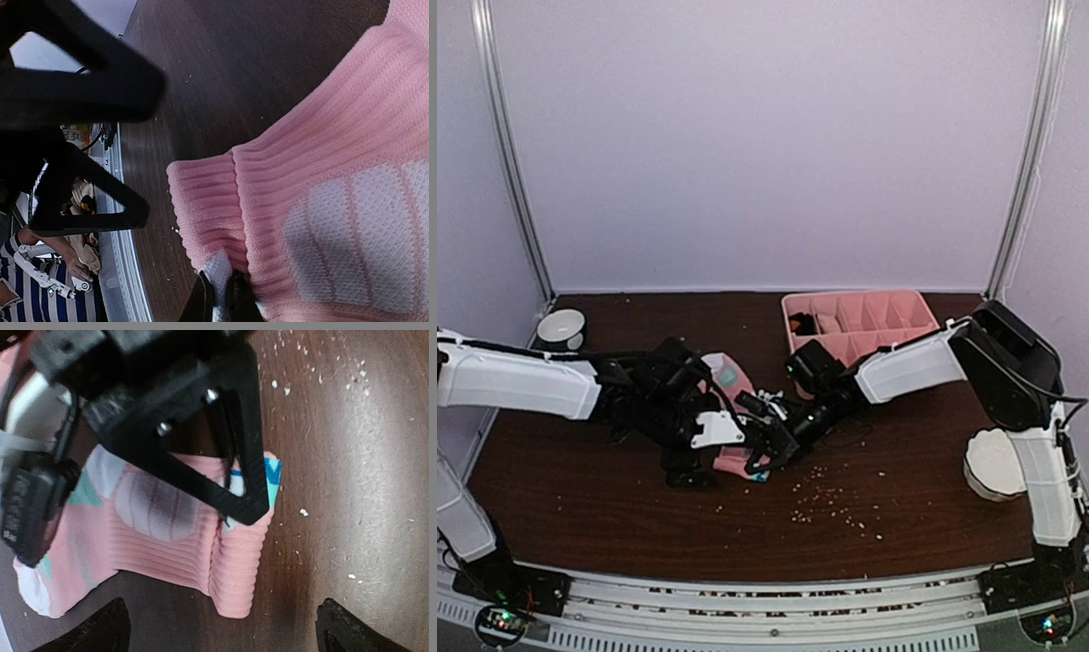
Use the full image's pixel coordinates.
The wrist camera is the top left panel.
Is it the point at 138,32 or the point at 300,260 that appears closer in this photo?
the point at 300,260

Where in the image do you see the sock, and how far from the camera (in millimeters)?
(321, 154), 67 millimeters

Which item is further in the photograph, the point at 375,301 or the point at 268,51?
the point at 268,51

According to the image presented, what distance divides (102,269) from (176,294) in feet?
1.574

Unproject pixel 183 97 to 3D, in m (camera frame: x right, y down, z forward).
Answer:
(-0.024, -0.045, 0.158)

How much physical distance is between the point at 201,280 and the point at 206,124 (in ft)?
0.280

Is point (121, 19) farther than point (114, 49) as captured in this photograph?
Yes

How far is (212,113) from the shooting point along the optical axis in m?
0.127

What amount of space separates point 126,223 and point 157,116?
109mm

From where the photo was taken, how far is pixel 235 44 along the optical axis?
4.47 inches

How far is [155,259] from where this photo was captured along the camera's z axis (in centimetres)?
19.4

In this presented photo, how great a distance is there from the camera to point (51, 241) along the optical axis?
21.97 inches

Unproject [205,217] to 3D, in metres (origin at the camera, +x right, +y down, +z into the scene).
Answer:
(-0.005, 0.022, 0.086)

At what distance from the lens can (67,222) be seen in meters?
0.110

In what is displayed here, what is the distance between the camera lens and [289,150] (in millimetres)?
78

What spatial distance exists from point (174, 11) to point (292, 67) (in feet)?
0.564

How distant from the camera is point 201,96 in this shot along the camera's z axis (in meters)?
0.138

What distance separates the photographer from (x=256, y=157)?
0.288 ft
